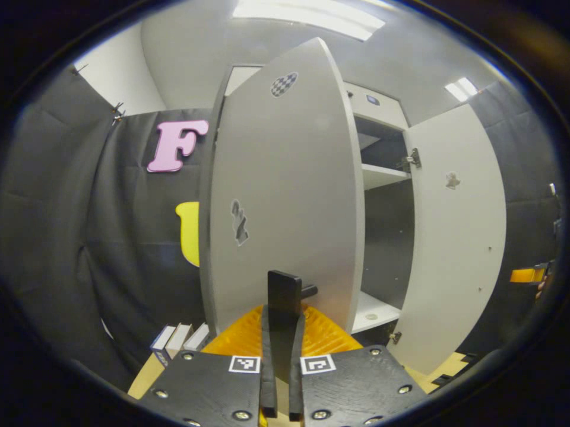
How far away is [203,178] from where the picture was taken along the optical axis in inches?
12.41

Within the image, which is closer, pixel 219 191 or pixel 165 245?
pixel 219 191

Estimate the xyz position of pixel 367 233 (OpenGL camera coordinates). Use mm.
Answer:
(334, -93, -709)

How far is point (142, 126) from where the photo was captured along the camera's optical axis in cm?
74.7

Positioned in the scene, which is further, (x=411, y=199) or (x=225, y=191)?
(x=411, y=199)

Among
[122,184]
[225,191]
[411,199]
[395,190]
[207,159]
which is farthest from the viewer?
[122,184]

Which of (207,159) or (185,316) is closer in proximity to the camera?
(207,159)

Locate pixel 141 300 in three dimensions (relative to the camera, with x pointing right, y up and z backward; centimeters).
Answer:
(-68.1, -47.1, -61.6)

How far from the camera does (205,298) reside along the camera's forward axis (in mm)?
290

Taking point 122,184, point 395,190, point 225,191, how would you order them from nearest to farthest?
point 225,191 → point 395,190 → point 122,184

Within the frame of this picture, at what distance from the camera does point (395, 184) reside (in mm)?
554

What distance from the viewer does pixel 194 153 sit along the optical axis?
800 mm

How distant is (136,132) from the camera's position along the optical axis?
729mm

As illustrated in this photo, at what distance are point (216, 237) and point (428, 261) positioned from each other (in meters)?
0.51

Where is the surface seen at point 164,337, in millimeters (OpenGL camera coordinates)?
(-367, -435, -374)

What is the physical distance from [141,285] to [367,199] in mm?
1095

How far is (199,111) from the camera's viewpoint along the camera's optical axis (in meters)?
0.88

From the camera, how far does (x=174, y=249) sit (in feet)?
2.33

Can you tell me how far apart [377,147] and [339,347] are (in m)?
0.74

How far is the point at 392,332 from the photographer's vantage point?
1.441 feet

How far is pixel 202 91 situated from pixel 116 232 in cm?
232.6

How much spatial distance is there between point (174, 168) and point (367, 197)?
2.860ft

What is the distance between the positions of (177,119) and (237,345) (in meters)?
1.18
